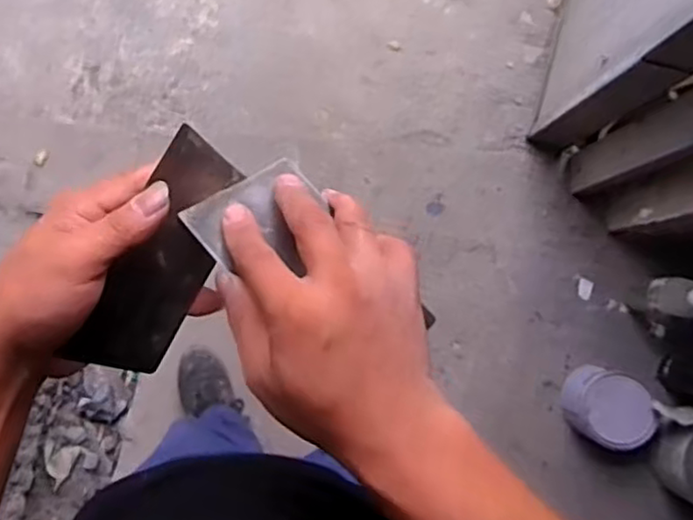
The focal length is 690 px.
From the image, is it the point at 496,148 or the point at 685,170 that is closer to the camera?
the point at 685,170

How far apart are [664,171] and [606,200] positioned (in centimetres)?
18.9

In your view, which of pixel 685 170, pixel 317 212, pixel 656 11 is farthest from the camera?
pixel 685 170

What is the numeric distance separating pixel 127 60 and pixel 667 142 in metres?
1.027

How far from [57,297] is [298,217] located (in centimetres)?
12.6

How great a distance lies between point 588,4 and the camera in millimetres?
1332

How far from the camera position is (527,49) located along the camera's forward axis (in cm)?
153.2

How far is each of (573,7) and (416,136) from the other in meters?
0.402

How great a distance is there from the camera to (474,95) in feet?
4.866

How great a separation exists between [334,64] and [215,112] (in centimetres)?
27.4

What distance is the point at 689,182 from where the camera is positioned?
3.863ft

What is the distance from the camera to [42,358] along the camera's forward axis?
1.142 feet

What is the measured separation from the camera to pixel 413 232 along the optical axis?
1.434 m

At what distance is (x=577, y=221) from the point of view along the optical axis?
1476 mm

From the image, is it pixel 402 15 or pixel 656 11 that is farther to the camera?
pixel 402 15

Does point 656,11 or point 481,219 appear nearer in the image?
point 656,11

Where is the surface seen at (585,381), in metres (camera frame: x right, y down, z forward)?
(0.426, 0.213, 1.361)

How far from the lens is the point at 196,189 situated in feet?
1.216

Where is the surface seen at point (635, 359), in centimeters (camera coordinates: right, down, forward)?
(54.1, 18.1, 143.4)

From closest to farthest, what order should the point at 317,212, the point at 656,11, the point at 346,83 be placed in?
the point at 317,212, the point at 656,11, the point at 346,83

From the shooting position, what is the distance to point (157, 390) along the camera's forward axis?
1324 mm

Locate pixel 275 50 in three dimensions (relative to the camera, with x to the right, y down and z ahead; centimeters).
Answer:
(-15.6, -45.9, 146.0)

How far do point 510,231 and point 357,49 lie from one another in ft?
1.617
